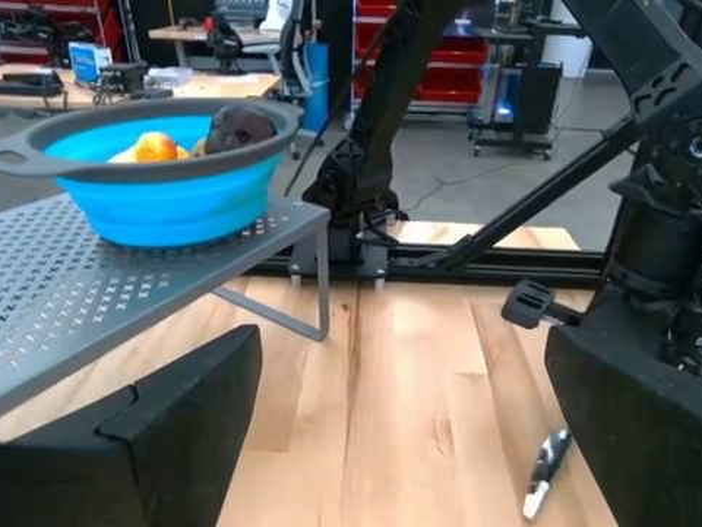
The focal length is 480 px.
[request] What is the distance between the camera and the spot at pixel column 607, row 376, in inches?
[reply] Looks like 3.2in.
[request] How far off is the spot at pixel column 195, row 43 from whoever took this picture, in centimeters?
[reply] 365.7cm or so.
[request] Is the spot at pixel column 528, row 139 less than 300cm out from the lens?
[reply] no
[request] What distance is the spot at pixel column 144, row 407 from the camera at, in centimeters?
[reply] The depth is 6.8cm.
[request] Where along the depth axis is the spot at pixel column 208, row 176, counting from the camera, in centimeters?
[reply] I'd estimate 31.3cm.
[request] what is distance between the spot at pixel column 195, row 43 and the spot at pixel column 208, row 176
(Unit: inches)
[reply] 152.7in or so.
